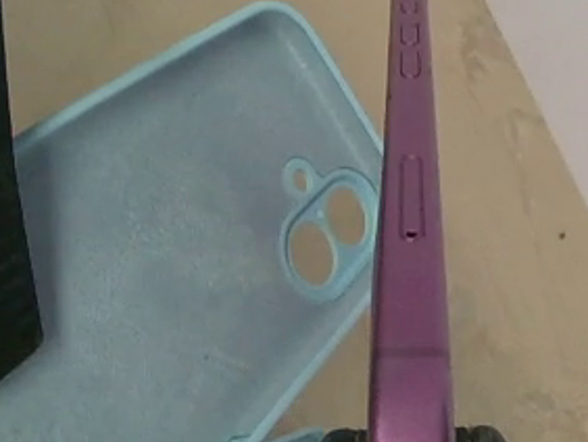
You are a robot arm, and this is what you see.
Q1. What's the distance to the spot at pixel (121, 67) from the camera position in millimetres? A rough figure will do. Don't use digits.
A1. Four hundred seven millimetres

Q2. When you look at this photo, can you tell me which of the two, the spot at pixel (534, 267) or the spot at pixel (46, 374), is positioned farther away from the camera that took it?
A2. The spot at pixel (534, 267)

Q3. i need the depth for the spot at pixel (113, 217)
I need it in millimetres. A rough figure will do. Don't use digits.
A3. One hundred sixty-five millimetres

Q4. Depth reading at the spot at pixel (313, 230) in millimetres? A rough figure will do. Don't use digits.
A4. Two hundred six millimetres

